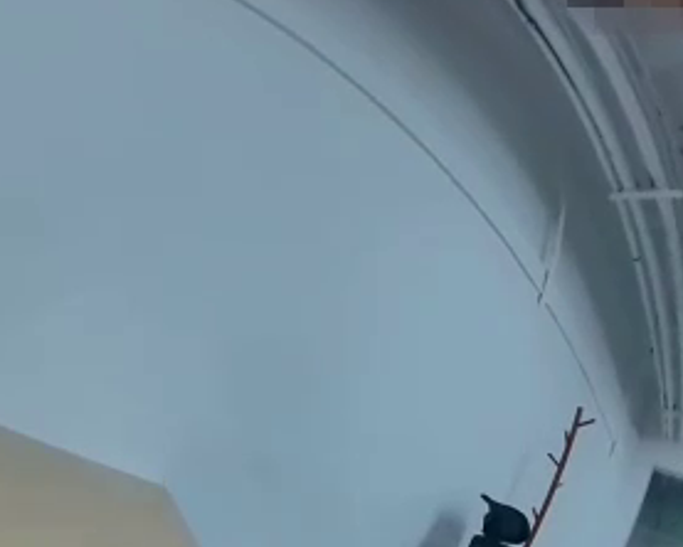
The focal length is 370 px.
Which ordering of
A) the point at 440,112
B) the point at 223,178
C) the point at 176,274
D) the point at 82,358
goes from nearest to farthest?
the point at 82,358 → the point at 176,274 → the point at 223,178 → the point at 440,112

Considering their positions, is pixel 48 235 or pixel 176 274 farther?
pixel 176 274

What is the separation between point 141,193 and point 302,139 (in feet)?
1.633

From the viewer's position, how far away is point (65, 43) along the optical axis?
72.1 cm

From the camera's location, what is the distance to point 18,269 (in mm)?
594

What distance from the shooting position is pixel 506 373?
5.849ft

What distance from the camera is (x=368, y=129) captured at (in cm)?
129.1

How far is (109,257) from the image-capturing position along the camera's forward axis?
0.731 metres

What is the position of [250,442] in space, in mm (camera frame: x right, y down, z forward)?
(-219, 448, 919)

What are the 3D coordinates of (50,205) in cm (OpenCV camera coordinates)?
(-59.9, -18.9, 65.8)

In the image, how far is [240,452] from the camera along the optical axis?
897 mm

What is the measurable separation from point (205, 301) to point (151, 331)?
155 mm

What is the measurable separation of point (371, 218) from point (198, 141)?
570mm

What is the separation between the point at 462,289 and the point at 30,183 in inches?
57.20

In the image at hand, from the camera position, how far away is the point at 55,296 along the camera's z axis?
640 millimetres

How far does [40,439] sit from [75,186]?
23.62 inches

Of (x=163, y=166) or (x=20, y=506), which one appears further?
(x=163, y=166)

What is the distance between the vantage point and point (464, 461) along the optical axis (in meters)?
1.580

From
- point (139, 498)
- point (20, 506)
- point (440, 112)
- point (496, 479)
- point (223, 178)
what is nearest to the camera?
point (20, 506)

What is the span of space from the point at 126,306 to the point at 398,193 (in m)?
0.945

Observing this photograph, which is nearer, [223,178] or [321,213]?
[223,178]

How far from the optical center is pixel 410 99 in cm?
146.1

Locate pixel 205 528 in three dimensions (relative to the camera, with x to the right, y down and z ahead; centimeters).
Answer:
(-31.4, 68.6, 81.1)
